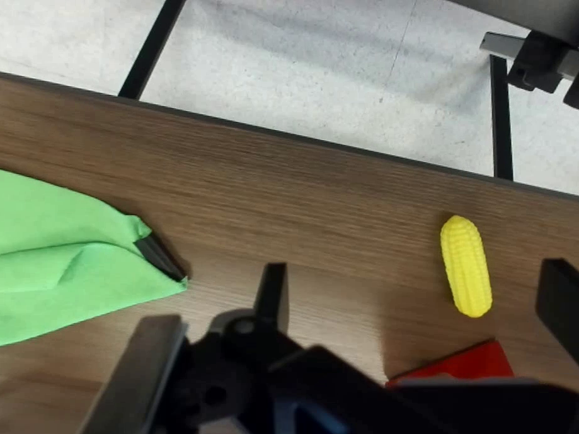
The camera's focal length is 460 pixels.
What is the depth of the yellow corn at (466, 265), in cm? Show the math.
Physical size ≈ 3.2 cm
Endpoints: (446, 270), (486, 262)
Apparent size = √((486 − 446)² + (270 − 262)²) = 41 px
Depth = focal length × physical size ÷ apparent size = 460 × 3.2 ÷ 41 = 35.9 cm
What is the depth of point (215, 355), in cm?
11.1
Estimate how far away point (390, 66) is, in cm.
106.8
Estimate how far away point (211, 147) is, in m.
0.365
